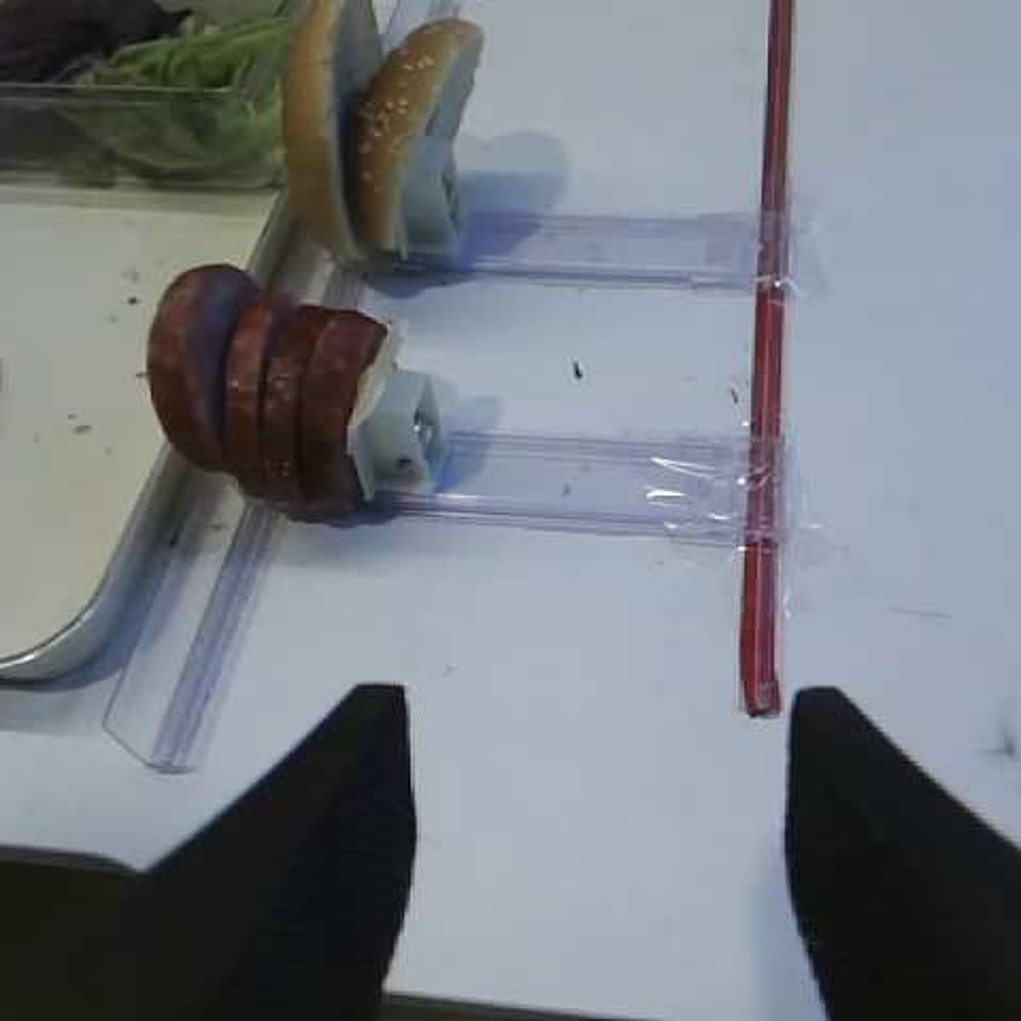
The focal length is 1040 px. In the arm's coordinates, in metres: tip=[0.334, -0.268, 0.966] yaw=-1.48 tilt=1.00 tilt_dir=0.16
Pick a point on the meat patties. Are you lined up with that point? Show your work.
Meat patties: at (266, 383)
Going straight down, the gripper lands at: (665, 1014)
Gap right in the image ≈ -0.108 m
Gap up in the image ≈ 0.157 m
Image right, in the arm's axes = (cos(yaw), sin(yaw)) = (cos(-1.48), sin(-1.48)) = (0.091, -0.996)
Image up, in the arm's axes = (-sin(yaw), cos(yaw)) = (0.996, 0.091)
Move = gap right × image right + gap up × image up = -0.108 × (0.091, -0.996) + 0.157 × (0.996, 0.091) = (0.147, 0.122) m
Goal = tip + move = (0.334, -0.268) + (0.147, 0.122) = (0.481, -0.146) m
Distance to move = √(0.147² + 0.122²) = 0.191 m
Lined up (within 0.02 m)? 0.191 ≥ 0.02, so no
